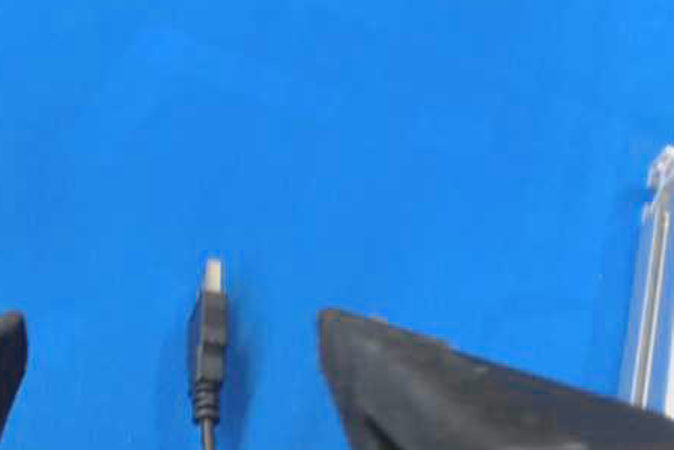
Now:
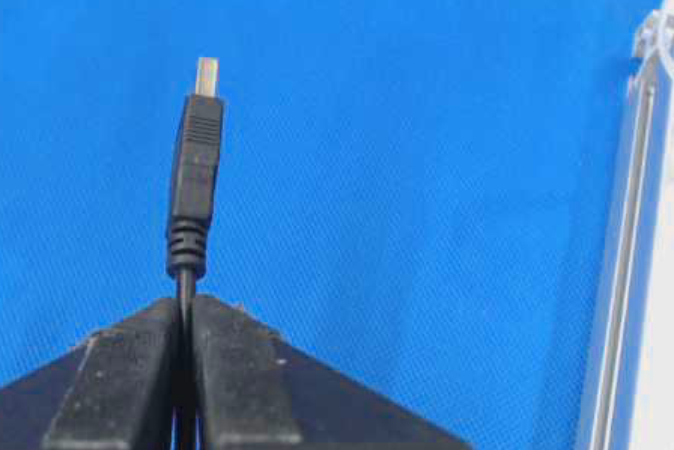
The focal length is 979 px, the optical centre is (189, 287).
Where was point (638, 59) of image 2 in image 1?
[653, 188]
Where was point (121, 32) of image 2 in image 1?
[181, 131]
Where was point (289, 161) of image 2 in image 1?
[331, 253]
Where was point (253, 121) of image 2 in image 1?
[299, 216]
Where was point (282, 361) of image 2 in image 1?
on the gripper
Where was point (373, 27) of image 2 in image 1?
[410, 145]
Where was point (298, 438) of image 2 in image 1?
on the gripper
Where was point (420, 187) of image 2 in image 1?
[452, 285]
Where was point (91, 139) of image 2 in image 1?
[149, 220]
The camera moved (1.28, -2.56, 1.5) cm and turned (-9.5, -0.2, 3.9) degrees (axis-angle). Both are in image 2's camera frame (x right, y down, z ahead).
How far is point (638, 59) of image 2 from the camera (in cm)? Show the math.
Match in image 1: (653, 188)
Lens distortion: small
With the camera's turn undone = (653, 188) rotated by (9.5, 0.2, -3.9) degrees = (659, -14)
Parallax in y = -14 - 59 = -73 px
Pixels from centre = -14 - 287 = -301 px
Depth = (focal length * move down - pixels from centre * move ahead) / parallax = (979 * (-2.56) - (-301) * 1.5) / (-73) = (-2506.24 - (-451.5)) / (-73) = -2054.74 / (-73) = 28.1 cm
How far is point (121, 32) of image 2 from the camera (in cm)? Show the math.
Match in image 1: (181, 131)
Lens distortion: small
With the camera's turn undone = (181, 131) rotated by (9.5, 0.2, -3.9) degrees = (167, -41)
Parallax in y = -41 - 32 = -73 px
Pixels from centre = -41 - 287 = -328 px
Depth = (focal length * move down - pixels from centre * move ahead) / parallax = (979 * (-2.56) - (-328) * 1.5) / (-73) = (-2506.24 - (-492)) / (-73) = -2014.24 / (-73) = 27.6 cm
